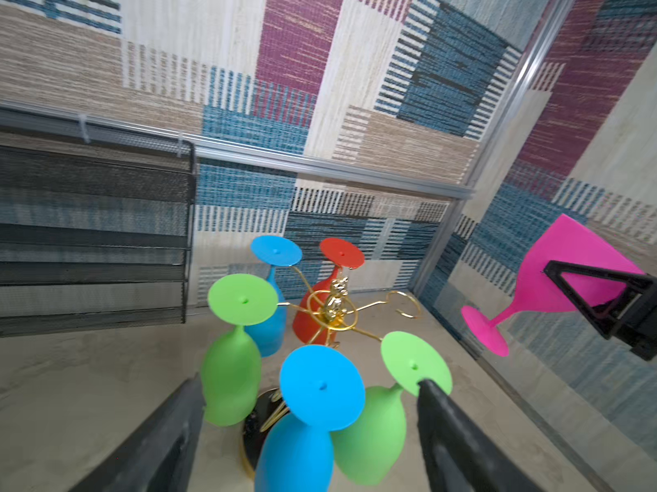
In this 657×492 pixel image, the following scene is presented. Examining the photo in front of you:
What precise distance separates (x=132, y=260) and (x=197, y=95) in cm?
34.0

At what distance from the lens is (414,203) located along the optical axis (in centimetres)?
86.1

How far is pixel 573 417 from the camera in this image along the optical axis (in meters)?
0.697

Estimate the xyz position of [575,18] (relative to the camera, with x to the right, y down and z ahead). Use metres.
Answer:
(0.576, -0.500, 0.675)

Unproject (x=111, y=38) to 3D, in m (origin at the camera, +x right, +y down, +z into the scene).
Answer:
(-0.318, -0.285, 0.373)

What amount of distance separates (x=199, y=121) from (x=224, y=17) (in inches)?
6.32

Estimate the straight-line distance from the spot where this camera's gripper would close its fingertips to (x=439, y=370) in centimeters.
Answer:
24.9

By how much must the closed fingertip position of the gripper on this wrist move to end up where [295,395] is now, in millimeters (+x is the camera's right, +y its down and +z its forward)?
(-21, 66, 133)

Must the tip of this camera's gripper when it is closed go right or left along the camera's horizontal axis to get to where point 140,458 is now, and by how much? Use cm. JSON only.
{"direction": "left", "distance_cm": 3.5}

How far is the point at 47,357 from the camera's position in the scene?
0.465 m

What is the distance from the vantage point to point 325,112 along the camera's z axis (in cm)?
57.9

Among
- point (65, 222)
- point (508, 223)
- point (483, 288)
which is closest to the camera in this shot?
point (65, 222)

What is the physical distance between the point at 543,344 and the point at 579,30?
706 millimetres

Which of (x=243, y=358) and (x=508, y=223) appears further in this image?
(x=508, y=223)

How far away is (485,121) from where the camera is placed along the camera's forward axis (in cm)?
79.9

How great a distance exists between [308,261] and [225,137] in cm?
38.6

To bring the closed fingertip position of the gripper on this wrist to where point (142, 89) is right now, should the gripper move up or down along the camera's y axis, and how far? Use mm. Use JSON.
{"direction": "up", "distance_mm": 286}

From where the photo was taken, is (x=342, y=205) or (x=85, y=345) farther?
(x=342, y=205)

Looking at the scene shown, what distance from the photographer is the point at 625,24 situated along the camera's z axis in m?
0.607

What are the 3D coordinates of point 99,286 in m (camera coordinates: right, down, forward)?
(-0.463, 0.076, 0.526)

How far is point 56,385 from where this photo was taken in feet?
1.434

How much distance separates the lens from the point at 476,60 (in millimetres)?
677

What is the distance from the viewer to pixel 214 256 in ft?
2.121

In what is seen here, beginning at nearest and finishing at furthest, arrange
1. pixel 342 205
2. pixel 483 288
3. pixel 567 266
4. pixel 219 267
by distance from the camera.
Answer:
pixel 567 266 < pixel 219 267 < pixel 342 205 < pixel 483 288

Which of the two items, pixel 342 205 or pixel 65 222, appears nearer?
pixel 65 222

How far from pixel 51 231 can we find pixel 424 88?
0.803 metres

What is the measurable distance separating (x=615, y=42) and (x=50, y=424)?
1.240 m
